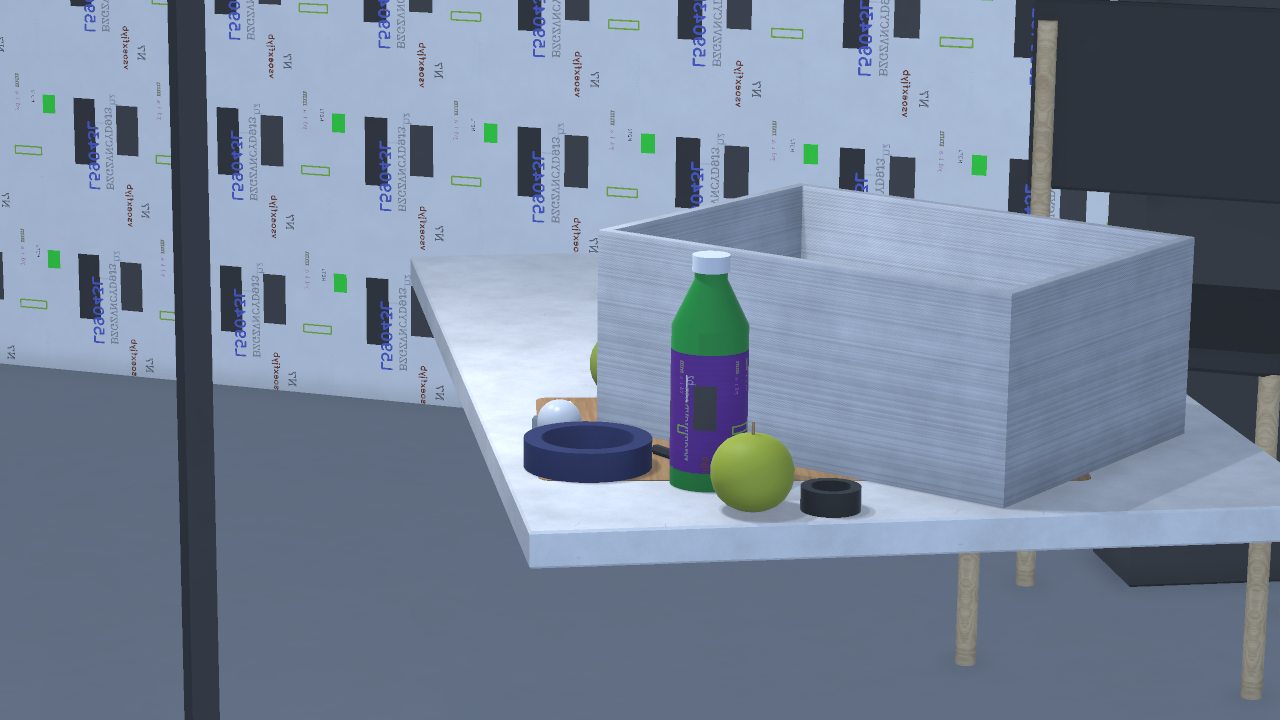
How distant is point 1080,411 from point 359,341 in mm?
3159

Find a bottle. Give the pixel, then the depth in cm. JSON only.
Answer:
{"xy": [706, 372], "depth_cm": 241.2}

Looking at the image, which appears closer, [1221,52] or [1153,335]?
[1153,335]

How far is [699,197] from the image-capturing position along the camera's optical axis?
5.25 metres

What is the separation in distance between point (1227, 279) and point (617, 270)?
1999mm

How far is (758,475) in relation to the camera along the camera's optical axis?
2.35 m

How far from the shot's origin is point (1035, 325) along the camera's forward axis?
239.7cm

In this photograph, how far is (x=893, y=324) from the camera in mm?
2431

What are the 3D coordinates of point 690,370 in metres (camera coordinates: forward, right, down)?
(2.416, 0.039, 0.008)

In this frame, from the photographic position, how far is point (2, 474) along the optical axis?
5.01m

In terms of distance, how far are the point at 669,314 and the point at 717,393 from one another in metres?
0.17

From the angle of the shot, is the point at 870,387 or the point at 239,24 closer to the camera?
the point at 870,387

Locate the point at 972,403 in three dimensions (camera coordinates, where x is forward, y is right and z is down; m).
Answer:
(2.399, 0.258, 0.034)

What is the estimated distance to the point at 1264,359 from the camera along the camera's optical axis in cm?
390.8

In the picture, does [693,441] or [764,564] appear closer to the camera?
[693,441]

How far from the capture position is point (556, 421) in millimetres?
2556

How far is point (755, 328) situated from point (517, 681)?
162.2 centimetres

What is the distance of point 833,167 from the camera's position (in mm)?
5161
